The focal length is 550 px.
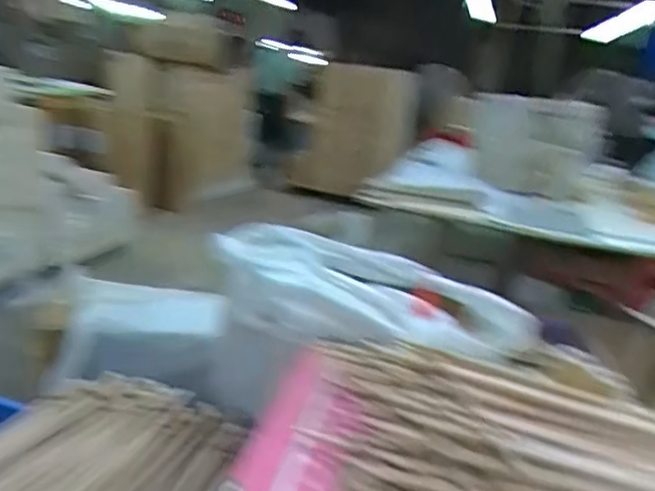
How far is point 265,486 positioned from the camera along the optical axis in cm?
62.9

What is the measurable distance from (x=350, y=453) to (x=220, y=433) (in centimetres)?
43.4

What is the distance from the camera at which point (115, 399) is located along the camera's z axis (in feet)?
3.510

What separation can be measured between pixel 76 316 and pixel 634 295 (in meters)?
1.998

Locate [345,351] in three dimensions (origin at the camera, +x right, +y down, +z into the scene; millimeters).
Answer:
(27, 160, 824)

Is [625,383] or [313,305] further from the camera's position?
[313,305]

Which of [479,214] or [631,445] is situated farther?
[479,214]

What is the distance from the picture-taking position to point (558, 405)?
0.698 meters

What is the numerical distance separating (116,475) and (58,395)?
292 millimetres

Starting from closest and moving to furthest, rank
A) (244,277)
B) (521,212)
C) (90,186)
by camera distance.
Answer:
(244,277) → (521,212) → (90,186)

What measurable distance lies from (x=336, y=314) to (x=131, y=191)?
80.08 inches

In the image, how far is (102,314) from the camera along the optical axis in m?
1.370

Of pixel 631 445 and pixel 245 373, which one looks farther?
pixel 245 373

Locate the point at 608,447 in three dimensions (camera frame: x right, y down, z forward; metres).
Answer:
(0.328, 0.236, 0.643)

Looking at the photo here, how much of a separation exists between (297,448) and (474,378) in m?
0.246

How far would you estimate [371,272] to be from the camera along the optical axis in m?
1.036

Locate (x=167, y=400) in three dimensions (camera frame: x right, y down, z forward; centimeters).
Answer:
(-31.0, 30.0, 106.4)

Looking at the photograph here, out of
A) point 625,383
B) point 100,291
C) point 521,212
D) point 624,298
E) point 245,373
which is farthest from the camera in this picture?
point 624,298

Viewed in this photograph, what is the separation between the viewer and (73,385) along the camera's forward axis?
3.718 feet

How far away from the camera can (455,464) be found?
599mm

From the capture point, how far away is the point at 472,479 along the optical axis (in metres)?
0.581

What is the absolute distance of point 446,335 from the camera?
93.1 cm

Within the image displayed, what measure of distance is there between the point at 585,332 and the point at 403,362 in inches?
56.69
